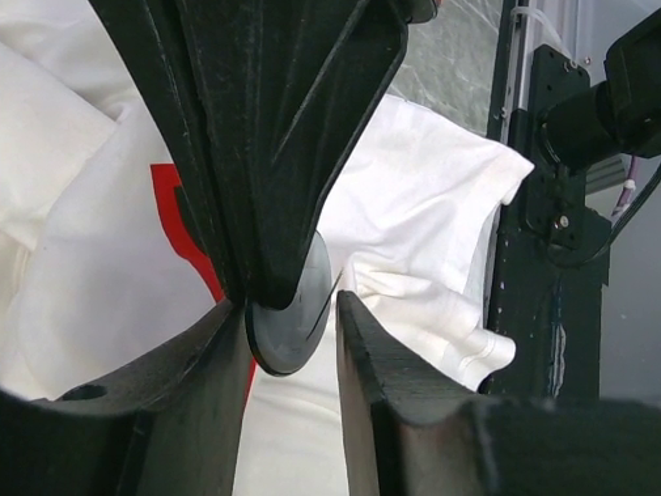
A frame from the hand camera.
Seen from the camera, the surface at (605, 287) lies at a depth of 47 centimeters.
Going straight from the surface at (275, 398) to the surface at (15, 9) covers 27 centimeters.
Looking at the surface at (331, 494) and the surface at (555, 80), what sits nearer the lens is the surface at (331, 494).
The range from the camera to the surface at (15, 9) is 28 centimeters.
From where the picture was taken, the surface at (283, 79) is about 11 centimeters away.
